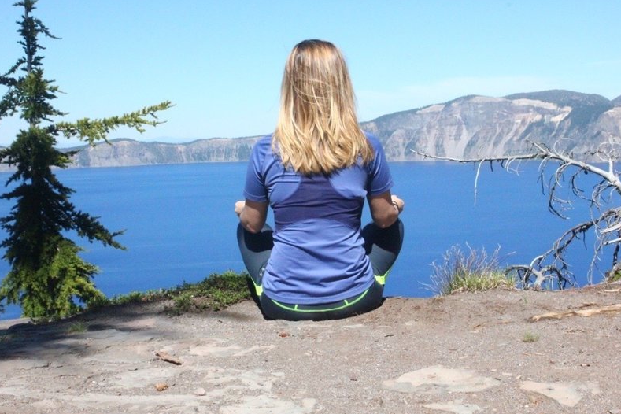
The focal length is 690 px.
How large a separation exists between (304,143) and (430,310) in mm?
1628

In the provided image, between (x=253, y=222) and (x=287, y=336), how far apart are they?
2.83 ft

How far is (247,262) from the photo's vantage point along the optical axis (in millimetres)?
5062

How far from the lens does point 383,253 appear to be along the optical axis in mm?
5000

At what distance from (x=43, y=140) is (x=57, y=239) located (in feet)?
6.01

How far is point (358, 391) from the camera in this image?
11.1 feet

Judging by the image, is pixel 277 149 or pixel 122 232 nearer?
pixel 277 149

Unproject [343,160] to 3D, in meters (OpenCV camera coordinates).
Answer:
(0.21, -0.30, 4.45)

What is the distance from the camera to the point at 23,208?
12513mm

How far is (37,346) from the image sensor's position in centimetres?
434

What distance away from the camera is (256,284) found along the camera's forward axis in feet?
16.4

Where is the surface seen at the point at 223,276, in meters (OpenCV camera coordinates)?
(-0.80, 0.65, 6.35)

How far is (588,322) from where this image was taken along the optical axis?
4.52m

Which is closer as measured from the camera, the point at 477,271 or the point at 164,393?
the point at 164,393

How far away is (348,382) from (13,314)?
35.8 m

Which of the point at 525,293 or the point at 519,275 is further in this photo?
the point at 519,275

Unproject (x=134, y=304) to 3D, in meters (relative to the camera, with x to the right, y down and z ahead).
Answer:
(-1.51, 0.84, 5.89)

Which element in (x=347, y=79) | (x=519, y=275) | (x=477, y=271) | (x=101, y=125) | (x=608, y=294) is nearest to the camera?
(x=347, y=79)

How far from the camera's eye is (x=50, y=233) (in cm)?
1261

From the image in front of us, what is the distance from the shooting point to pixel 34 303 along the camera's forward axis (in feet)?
41.1

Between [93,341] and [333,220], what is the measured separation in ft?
5.79

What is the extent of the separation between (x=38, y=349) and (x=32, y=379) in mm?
650

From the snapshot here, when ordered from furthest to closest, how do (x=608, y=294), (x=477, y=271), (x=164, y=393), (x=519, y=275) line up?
1. (x=519, y=275)
2. (x=477, y=271)
3. (x=608, y=294)
4. (x=164, y=393)
